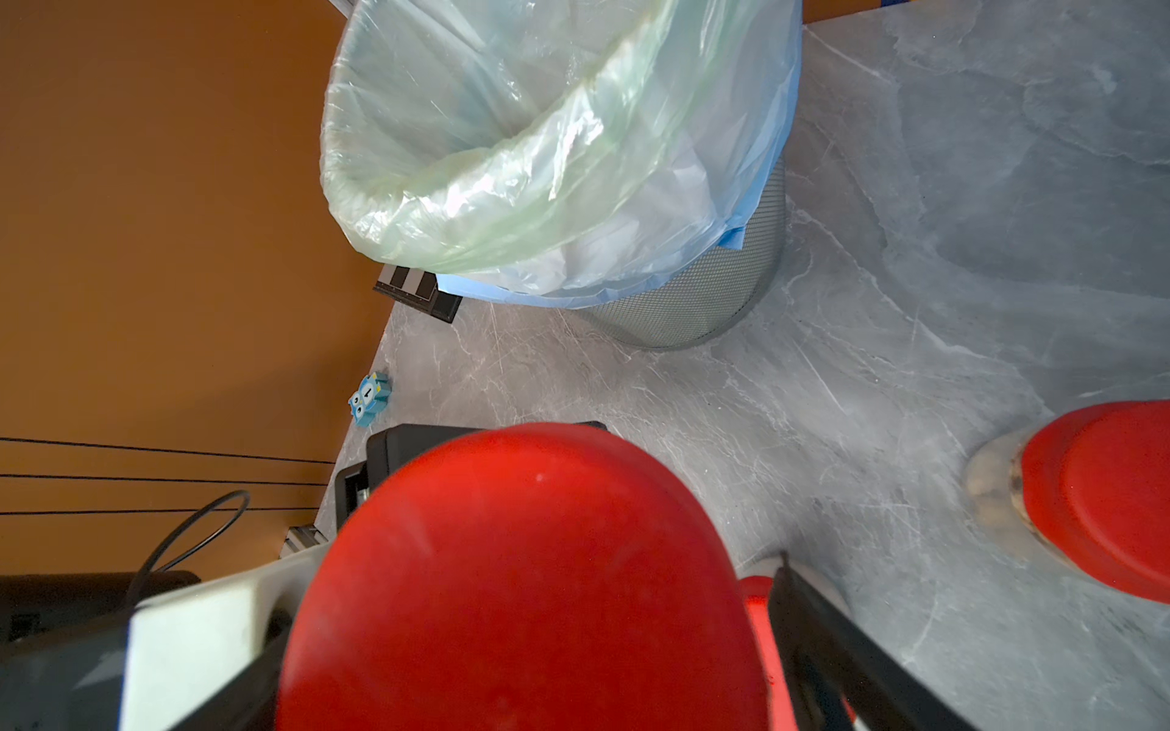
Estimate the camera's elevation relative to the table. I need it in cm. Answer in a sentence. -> The camera is at 37.4 cm.
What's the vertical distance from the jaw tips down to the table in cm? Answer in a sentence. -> I'd estimate 28.3 cm.
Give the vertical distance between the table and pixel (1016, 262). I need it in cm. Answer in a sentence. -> Its height is 0.0 cm.
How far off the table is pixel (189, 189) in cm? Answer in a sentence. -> It's 26.1 cm up.
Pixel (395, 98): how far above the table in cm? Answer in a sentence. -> Its height is 25.2 cm.
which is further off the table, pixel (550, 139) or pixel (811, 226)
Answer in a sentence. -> Pixel (550, 139) is higher.
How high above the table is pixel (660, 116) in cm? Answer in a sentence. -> It's 26.5 cm up.
